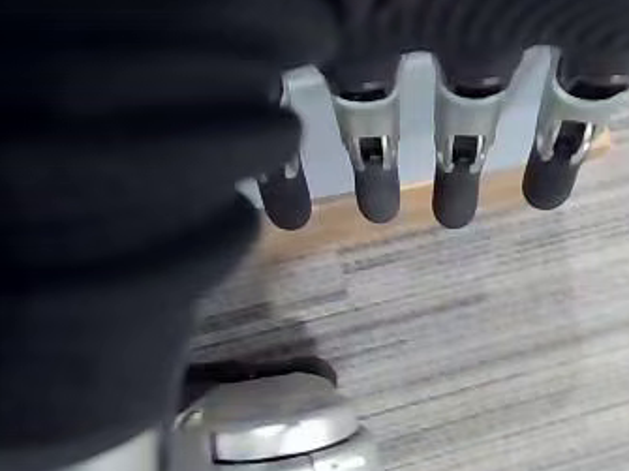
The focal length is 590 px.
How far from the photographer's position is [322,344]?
647 mm

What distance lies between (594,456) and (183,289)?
0.701 metres

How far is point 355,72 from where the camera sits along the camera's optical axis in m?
0.127

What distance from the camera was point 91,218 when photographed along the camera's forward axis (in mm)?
56

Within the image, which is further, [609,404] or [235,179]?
[609,404]

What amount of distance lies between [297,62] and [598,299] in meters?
0.683

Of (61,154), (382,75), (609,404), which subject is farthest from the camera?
(609,404)

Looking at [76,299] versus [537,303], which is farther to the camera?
[537,303]

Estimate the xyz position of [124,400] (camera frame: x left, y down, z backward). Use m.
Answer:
(0.022, 0.019, -0.069)

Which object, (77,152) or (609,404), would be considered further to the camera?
(609,404)

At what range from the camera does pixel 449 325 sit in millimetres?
651

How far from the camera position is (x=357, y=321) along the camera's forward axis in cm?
65.1

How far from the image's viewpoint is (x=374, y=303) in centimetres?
65.4

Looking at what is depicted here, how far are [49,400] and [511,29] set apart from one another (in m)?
0.069

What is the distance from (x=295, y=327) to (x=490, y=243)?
24.1 centimetres

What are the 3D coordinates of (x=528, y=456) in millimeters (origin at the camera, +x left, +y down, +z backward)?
(-240, 249, -631)

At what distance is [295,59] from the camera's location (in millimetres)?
63

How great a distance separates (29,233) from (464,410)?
2.114ft

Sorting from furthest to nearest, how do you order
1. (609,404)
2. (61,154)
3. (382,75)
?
(609,404)
(382,75)
(61,154)

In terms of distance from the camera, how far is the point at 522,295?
0.656 metres

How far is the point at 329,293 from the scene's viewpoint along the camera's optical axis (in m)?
0.655

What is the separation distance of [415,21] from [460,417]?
627 mm

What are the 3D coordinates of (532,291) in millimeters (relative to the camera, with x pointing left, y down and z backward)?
(-248, 64, -657)
